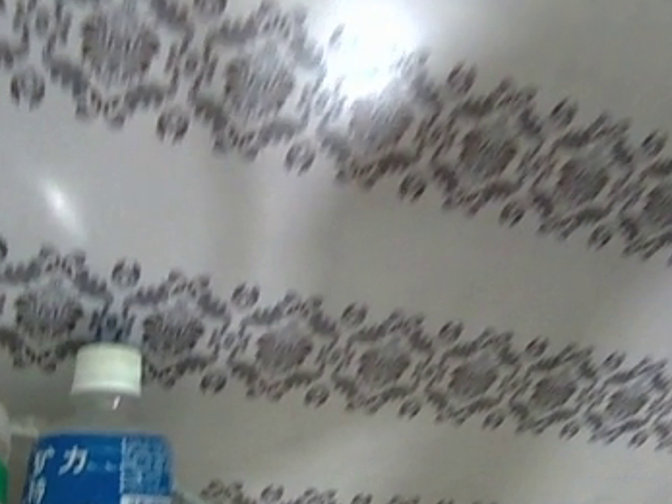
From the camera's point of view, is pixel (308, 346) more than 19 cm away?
Yes

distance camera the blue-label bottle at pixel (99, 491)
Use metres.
0.313

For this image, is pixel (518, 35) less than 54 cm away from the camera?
Yes

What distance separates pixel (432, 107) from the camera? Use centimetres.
35.1

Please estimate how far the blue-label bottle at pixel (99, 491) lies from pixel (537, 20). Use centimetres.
27.7

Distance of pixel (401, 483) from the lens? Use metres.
0.485

